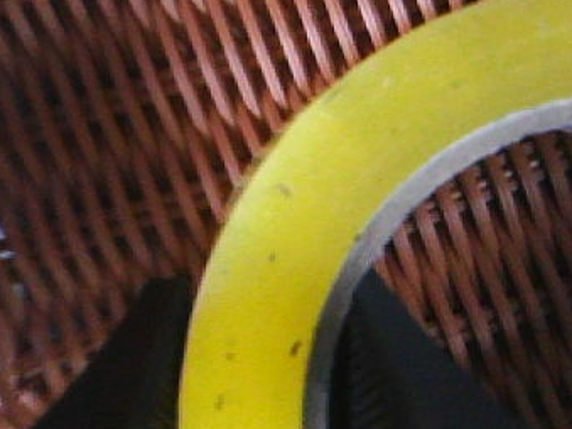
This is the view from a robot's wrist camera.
Is the point at (x=323, y=404) nearer to the camera than the point at (x=110, y=107), or the other way round?
the point at (x=323, y=404)
Compute the depth of the point at (x=145, y=127) in camera coordinates.
15.5 cm
Compute the depth of the point at (x=46, y=325) in camera coordinates.
16.0 cm
What distance is the point at (x=225, y=107) from the camera at?
15.4 cm
I'd like to know which is nearer the camera: the point at (x=399, y=0) or the point at (x=353, y=132).
the point at (x=353, y=132)
In three-dimensional space, how far apart are the point at (x=145, y=127) and the point at (x=323, y=404)?
7.3 cm
